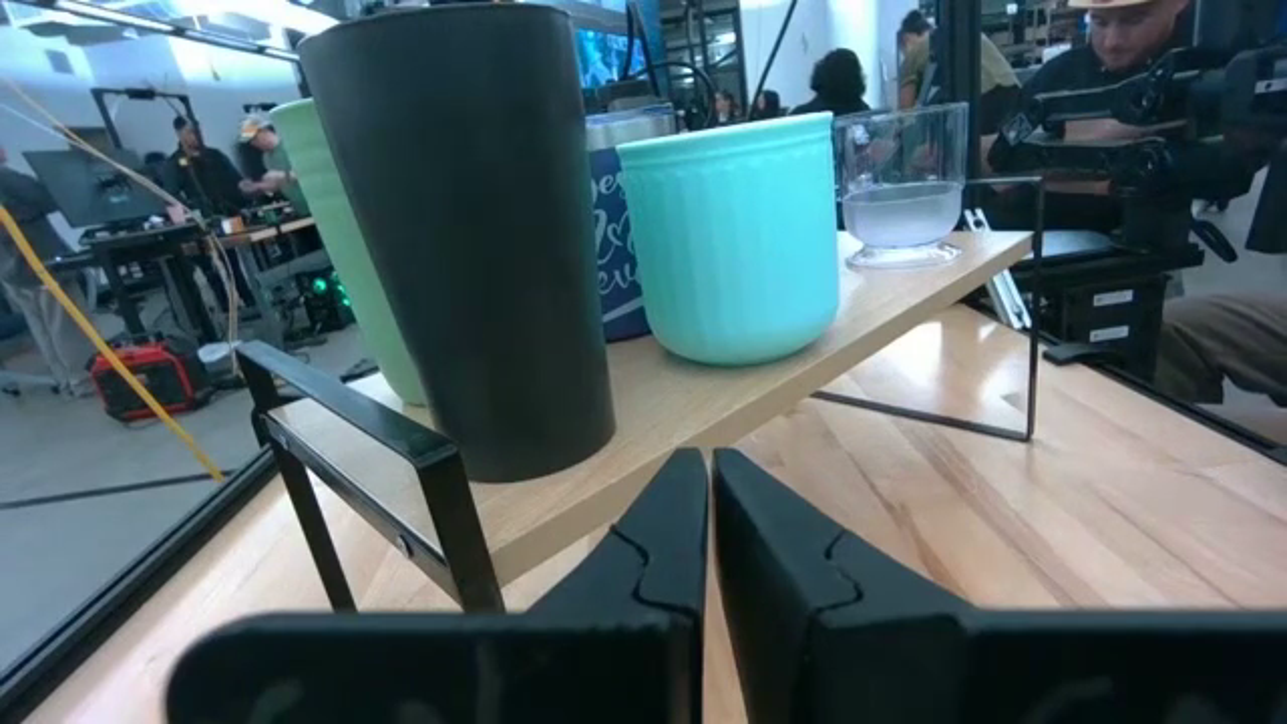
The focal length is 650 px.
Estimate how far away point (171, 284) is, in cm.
444.2
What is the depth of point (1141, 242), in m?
0.78
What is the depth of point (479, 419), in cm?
19.5
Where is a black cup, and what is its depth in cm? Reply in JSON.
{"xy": [445, 83], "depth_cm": 15.7}
